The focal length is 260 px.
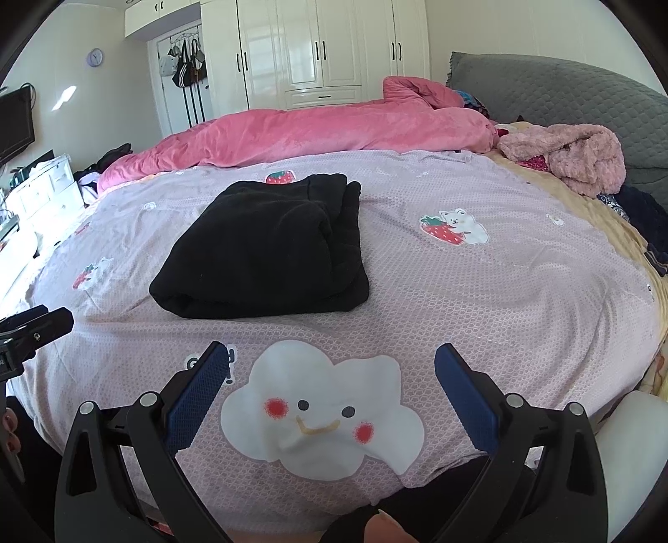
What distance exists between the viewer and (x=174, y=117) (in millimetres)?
2490

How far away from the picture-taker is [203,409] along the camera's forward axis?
7.8 cm

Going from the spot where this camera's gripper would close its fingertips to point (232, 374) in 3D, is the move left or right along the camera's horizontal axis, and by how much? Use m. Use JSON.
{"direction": "left", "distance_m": 0.076}

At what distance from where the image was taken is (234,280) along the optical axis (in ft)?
0.658

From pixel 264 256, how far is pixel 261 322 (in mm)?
55

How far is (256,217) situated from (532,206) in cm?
43.8

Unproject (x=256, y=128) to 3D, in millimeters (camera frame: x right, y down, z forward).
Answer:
(-193, -376, 558)

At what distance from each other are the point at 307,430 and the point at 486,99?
74.34 inches

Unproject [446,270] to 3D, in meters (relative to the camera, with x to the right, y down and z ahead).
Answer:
(0.115, -0.004, 0.241)

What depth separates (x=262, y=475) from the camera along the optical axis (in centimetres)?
12.1

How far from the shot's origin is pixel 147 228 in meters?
0.390

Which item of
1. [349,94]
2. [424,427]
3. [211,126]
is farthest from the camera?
[349,94]

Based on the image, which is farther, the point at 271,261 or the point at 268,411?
the point at 271,261

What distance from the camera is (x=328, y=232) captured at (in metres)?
0.221

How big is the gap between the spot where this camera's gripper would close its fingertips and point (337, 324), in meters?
0.072

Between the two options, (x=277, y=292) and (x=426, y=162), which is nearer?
(x=277, y=292)

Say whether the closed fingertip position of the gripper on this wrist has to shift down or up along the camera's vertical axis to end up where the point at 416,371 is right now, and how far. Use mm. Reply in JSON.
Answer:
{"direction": "down", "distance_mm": 30}

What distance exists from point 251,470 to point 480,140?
34.25 inches

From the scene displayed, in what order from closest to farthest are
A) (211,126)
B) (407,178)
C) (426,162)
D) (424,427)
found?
(424,427) → (407,178) → (426,162) → (211,126)

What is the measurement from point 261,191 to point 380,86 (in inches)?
106.96

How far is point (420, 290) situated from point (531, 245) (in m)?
0.211

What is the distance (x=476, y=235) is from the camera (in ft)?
0.947

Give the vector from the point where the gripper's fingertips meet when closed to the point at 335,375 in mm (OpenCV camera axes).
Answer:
(1, 32, 38)

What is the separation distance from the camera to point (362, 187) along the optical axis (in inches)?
15.89

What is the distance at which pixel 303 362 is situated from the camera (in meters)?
0.177

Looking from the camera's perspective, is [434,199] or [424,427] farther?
[434,199]

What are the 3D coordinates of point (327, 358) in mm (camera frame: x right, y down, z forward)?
(-3, 60, 177)
